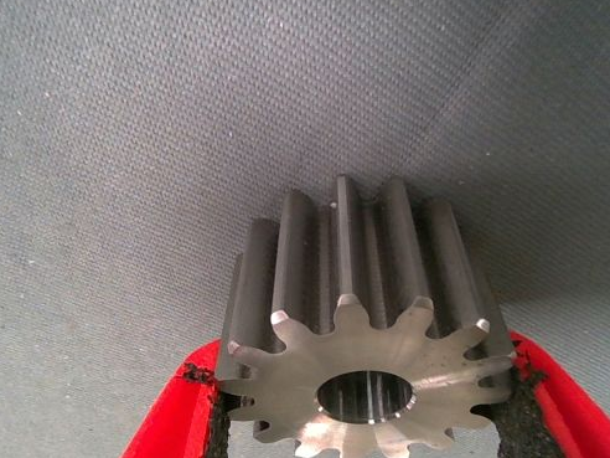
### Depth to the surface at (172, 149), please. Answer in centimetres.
8.2 cm

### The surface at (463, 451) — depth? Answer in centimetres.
15.5 cm

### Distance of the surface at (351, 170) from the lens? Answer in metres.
0.085 m

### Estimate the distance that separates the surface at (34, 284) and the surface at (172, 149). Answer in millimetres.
49 mm

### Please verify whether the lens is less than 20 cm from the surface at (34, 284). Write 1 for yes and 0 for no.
1

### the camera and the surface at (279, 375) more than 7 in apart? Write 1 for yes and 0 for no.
0

